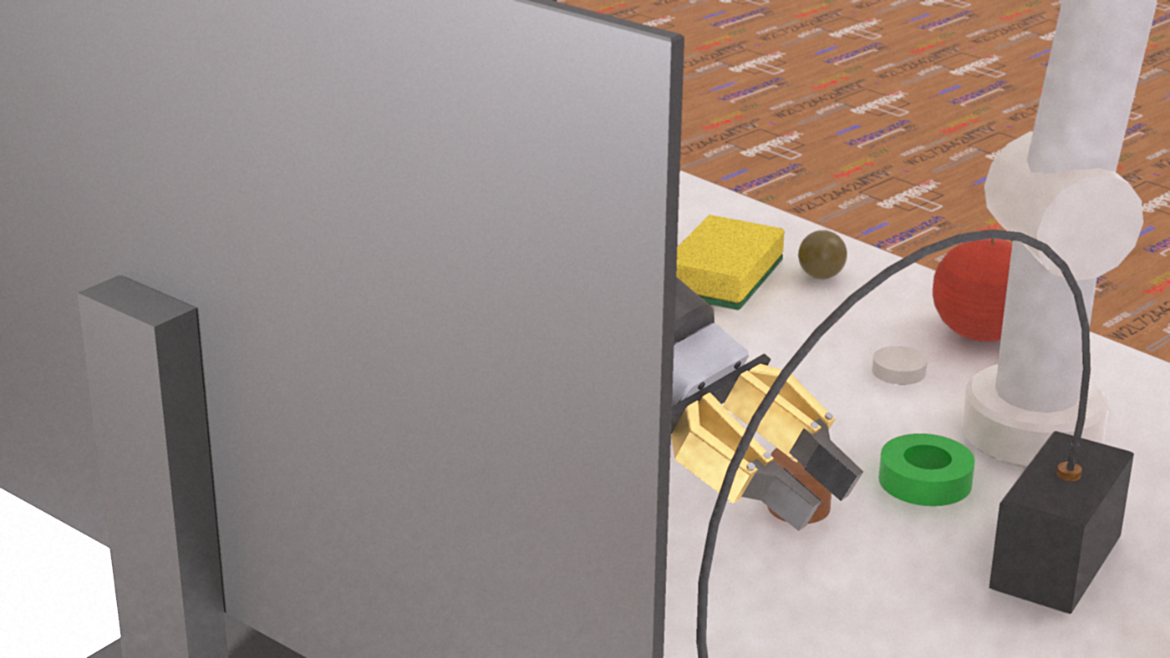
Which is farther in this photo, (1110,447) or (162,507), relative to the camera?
(1110,447)

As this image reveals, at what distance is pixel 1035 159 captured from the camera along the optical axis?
1259mm

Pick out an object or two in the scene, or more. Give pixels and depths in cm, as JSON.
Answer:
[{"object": "sponge", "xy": [729, 259], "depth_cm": 154.8}]

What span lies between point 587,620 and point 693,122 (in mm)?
2817

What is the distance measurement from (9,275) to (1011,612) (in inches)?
24.12

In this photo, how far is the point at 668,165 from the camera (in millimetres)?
698

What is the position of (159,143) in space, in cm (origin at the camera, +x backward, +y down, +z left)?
(-88.5, -8.4, 19.3)

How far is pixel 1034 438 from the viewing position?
1311mm

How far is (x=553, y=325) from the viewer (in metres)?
0.764

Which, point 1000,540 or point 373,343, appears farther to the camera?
point 1000,540

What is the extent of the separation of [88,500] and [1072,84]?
25.47 inches

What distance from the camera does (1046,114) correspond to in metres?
1.245

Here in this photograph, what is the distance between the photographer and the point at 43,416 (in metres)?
1.036

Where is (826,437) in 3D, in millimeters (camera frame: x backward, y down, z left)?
(-1067, 59, -132)

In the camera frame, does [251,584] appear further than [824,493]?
No

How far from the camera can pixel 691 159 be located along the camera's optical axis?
134.68 inches

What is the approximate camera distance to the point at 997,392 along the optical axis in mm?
1347

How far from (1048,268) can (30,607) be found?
0.668 m
